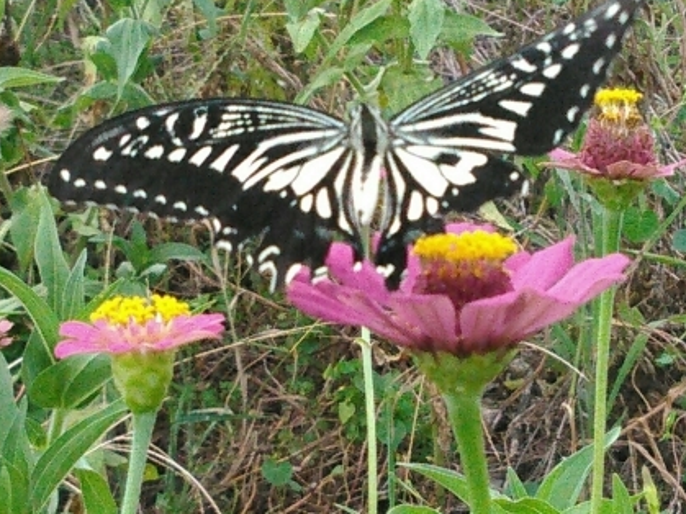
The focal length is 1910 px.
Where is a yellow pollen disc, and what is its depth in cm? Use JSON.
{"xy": [465, 247], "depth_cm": 30.2}
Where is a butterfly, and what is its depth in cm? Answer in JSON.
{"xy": [352, 154], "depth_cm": 35.1}
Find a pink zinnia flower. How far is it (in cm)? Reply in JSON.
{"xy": [459, 293], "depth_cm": 29.9}
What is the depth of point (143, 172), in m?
0.34
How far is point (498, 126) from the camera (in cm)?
33.7
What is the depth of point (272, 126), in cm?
35.2
